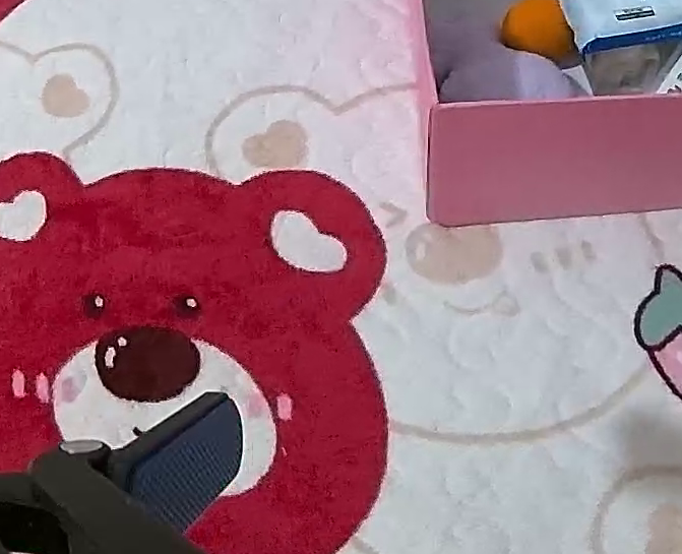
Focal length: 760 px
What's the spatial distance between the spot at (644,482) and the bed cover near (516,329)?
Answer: 9.7 cm
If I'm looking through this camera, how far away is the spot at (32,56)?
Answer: 44.5 cm
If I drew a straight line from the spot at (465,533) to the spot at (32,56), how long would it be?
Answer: 37.8 cm
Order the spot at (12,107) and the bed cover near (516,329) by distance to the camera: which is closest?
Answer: the bed cover near (516,329)
